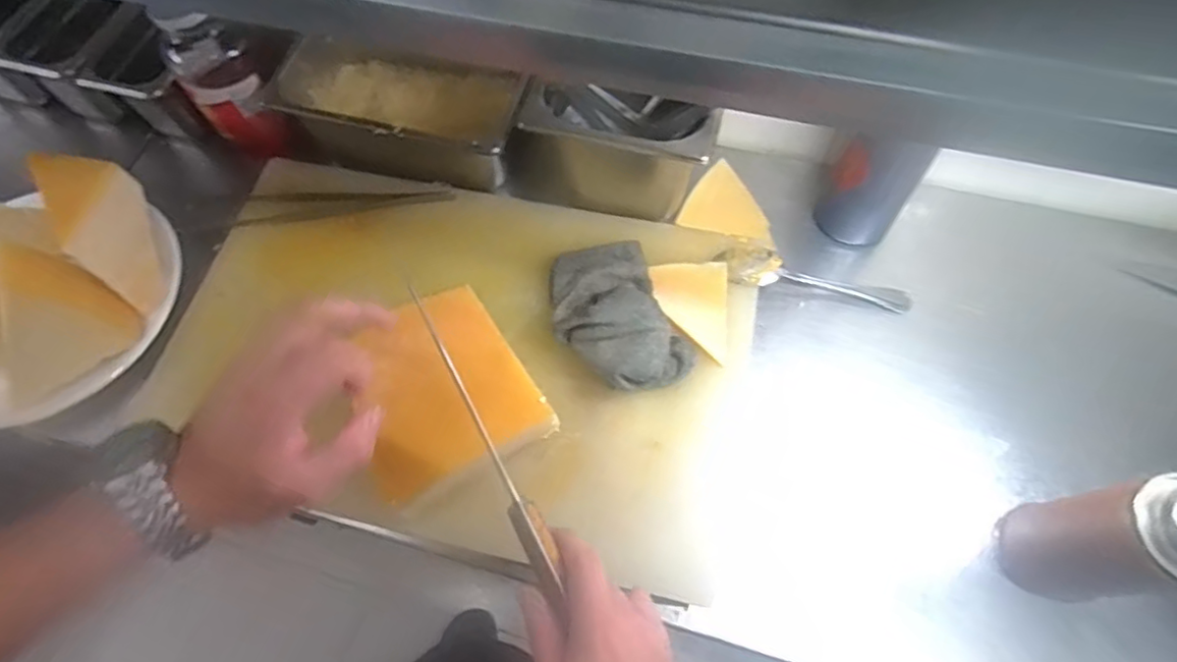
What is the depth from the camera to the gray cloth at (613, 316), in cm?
57.8
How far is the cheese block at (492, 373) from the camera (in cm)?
51.2
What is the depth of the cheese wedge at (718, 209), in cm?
67.7
